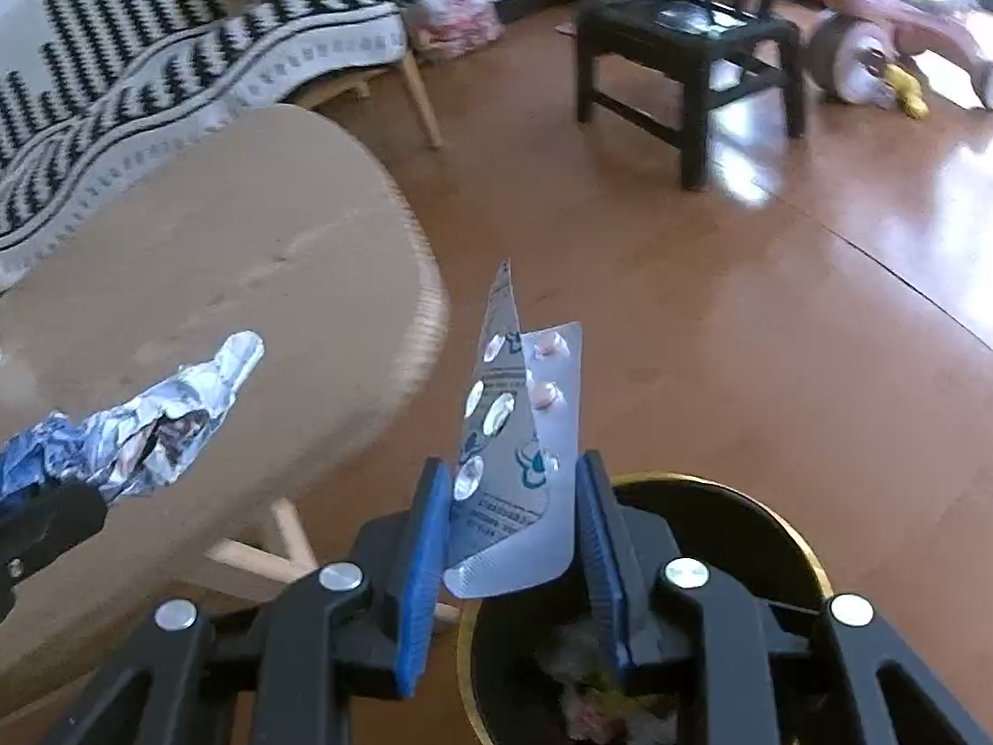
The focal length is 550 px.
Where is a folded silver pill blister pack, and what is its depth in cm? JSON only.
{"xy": [515, 468], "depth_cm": 11.3}
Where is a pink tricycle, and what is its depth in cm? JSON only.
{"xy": [904, 21], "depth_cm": 90.1}
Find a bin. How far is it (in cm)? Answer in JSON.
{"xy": [814, 575], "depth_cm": 29.1}
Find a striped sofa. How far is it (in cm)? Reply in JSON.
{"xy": [153, 47], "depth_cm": 109.7}
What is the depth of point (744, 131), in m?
1.062
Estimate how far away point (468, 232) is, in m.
1.032
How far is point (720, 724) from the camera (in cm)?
4.7
